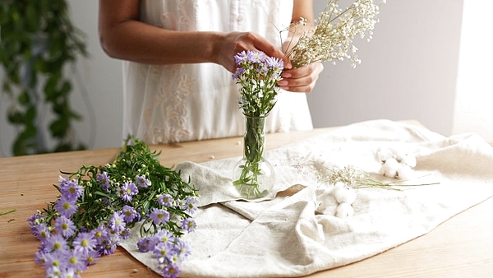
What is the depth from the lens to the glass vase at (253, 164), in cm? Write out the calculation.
Edges: (253, 116), (253, 199)
True span across the view ≈ 15.6 cm
Apparent span = 199 - 116 = 83 px
Focal length ≈ 640 px
Distance = focal length × true span / apparent span = 640 × 15.6 / 83 = 120.3 cm
